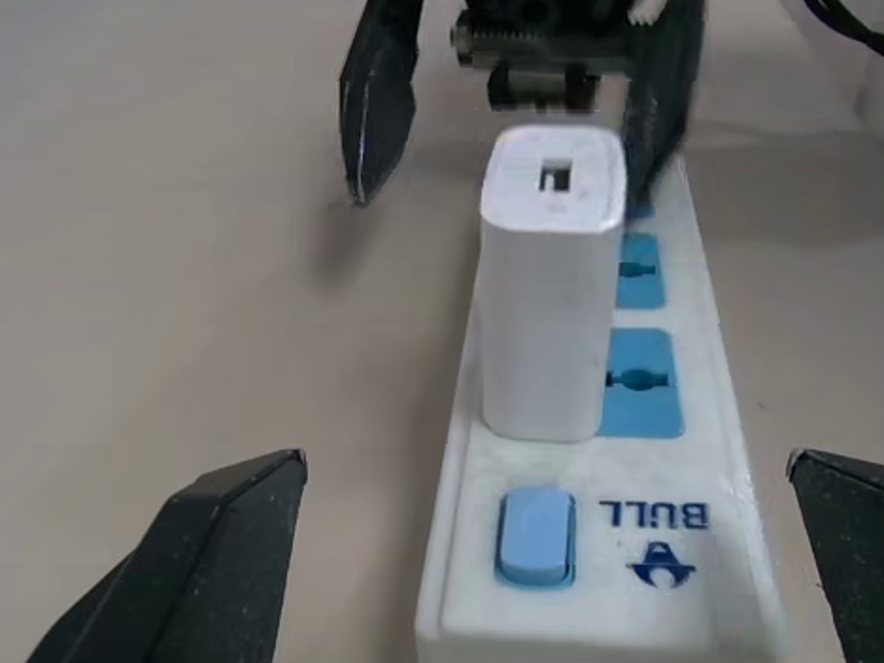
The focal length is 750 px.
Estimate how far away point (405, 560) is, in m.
0.158
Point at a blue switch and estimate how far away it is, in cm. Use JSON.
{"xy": [535, 556], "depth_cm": 11.8}
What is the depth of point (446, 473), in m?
0.137
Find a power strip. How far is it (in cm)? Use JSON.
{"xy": [660, 616], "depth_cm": 11.4}
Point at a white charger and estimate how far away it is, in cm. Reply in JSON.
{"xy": [556, 178], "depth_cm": 12.3}
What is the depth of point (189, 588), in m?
0.068
